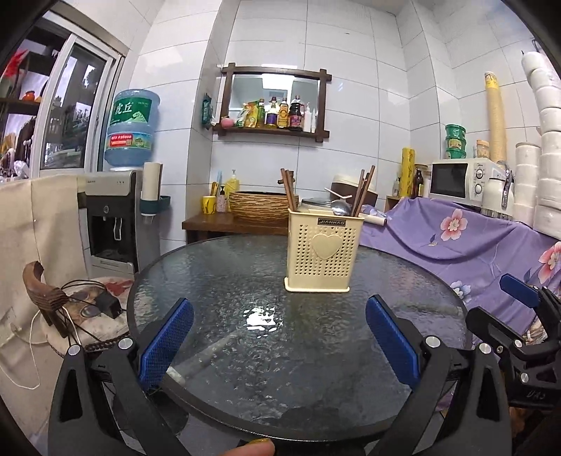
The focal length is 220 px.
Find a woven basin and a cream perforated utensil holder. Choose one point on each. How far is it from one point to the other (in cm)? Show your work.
Woven basin: at (256, 206), depth ≈ 102.4 cm
Cream perforated utensil holder: at (322, 242), depth ≈ 38.9 cm
Gap in the image plane ≈ 24.6 cm
Depth gap = 102.4 - 38.9 = 63.5 cm
Total distance = √(gap in the image plane² + depth gap²) = √(24.6² + 63.5²) = 68.1 cm
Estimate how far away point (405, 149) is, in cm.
122.2
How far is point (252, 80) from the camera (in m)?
1.24
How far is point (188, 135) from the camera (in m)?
0.95
